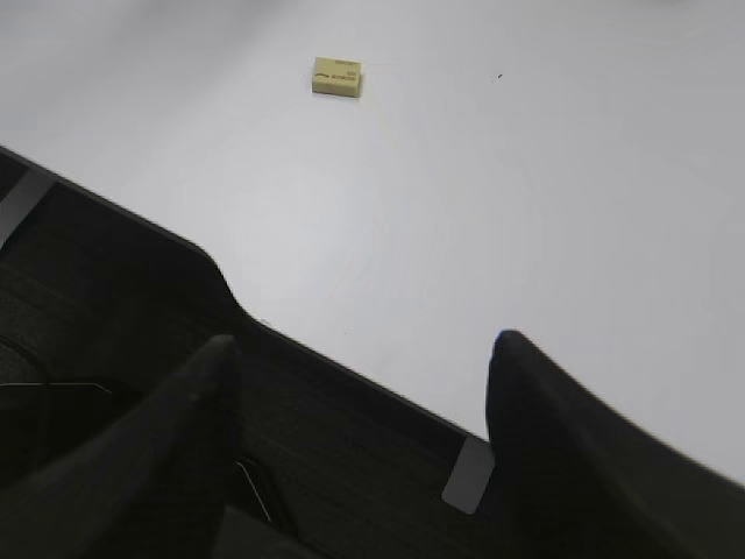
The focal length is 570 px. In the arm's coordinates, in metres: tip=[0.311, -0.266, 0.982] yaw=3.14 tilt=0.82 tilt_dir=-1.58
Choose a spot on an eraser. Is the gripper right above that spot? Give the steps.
Eraser: pixel (334, 76)
Where the gripper would land: (356, 479)
Error right in the image ≈ -0.015 m
Error up in the image ≈ 0.235 m
Image right, in the arm's axes = (cos(yaw), sin(yaw)) = (cos(3.14), sin(3.14)) = (-1.000, 0.002)
Image up, in the arm's axes = (-sin(yaw), cos(yaw)) = (-0.002, -1.000)
Move = error right × image right + error up × image up = -0.015 × (-1.000, 0.002) + 0.235 × (-0.002, -1.000) = (0.015, -0.235) m
Goal = tip + move = (0.311, -0.266) + (0.015, -0.235) = (0.326, -0.501) m
Distance to move = √(0.015² + (-0.235)²) = 0.235 m
Lined up (within 0.02 m)? 0.235 ≥ 0.02, so no
